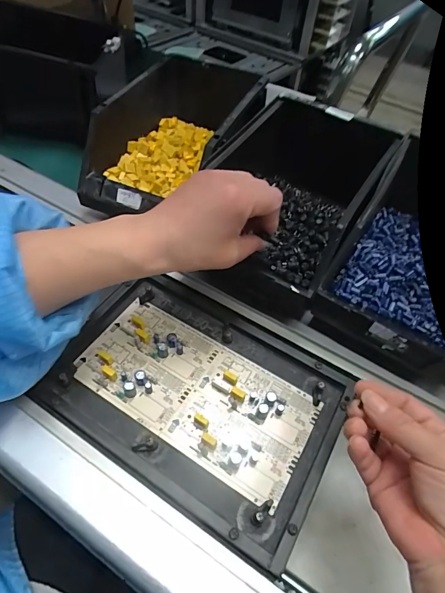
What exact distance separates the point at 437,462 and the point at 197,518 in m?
0.167

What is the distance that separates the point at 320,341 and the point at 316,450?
106 mm

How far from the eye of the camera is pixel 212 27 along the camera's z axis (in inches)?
41.88

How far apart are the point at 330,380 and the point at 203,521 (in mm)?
162

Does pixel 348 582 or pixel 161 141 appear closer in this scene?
pixel 348 582

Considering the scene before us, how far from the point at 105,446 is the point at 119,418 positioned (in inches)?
1.08

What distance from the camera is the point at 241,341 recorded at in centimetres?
36.3

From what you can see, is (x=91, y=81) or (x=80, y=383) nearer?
(x=80, y=383)

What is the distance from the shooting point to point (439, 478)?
0.207 metres

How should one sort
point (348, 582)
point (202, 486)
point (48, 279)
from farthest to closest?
point (348, 582)
point (202, 486)
point (48, 279)

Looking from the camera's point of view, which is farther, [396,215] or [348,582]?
[396,215]

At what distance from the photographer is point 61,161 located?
22.03 inches

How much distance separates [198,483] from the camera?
28.5cm

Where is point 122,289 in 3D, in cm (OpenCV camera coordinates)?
(-10.6, -0.7, 38.3)

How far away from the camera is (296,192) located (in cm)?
43.4

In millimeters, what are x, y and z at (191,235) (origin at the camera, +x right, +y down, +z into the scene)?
(-22, -44, 260)

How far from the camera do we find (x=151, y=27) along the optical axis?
3.532 feet

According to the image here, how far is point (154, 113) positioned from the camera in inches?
19.64

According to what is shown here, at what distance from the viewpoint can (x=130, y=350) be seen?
351mm

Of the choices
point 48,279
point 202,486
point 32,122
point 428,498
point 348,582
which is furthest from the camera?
point 32,122

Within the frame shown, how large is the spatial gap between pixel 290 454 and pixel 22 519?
15.80 inches

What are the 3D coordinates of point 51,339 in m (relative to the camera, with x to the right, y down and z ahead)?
(-0.123, 0.031, 0.259)

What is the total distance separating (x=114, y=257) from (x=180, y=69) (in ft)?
1.153
